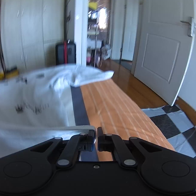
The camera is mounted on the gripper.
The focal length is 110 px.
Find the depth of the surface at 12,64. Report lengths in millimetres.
1326 mm.
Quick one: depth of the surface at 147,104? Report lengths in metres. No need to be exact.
1.11 m.
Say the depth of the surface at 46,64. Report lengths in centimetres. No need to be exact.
167 cm.
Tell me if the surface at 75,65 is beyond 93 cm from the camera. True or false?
False.
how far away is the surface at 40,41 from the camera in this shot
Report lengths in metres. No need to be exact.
1.45 m.
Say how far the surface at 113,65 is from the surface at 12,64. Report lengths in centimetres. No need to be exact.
184 cm.
